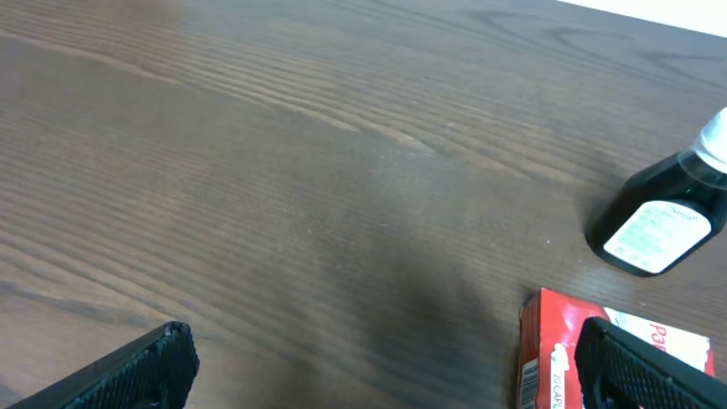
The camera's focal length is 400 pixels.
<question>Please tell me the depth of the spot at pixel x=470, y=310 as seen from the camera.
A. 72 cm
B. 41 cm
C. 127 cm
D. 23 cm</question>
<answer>D.</answer>
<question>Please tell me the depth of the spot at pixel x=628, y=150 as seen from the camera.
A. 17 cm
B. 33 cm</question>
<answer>B.</answer>
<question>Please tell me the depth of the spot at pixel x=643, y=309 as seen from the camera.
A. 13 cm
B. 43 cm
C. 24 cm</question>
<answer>C.</answer>
